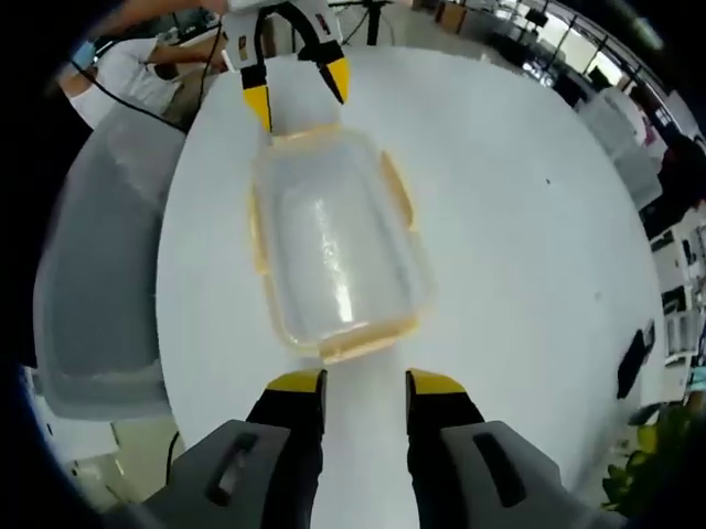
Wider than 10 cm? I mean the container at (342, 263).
Yes
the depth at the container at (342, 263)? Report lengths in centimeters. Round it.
About 22 cm
